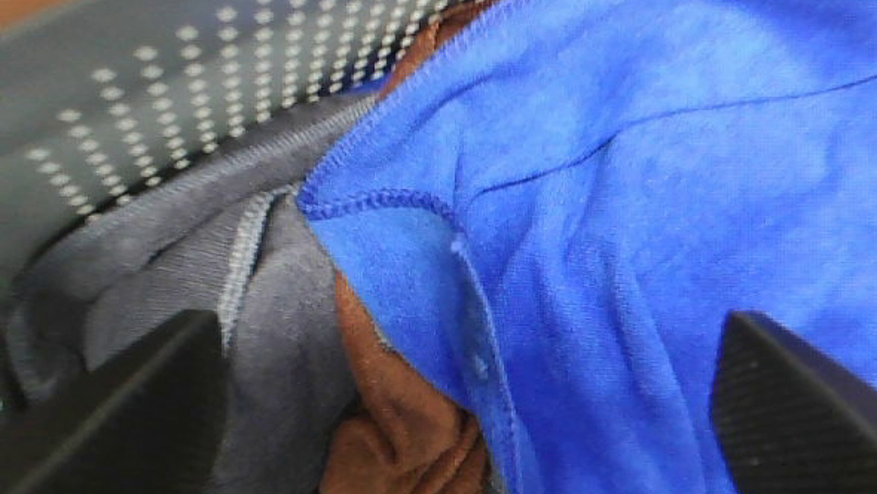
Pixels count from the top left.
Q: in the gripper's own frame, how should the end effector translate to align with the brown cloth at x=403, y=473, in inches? 0.8 inches to the left, 4.1 inches down
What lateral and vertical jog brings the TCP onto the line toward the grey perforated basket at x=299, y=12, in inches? 1.8 inches to the left, 1.6 inches up
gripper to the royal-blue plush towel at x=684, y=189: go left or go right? Right
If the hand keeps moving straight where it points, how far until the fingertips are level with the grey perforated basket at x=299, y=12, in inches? 4.1 inches
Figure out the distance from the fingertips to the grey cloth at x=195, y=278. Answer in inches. 5.3 inches
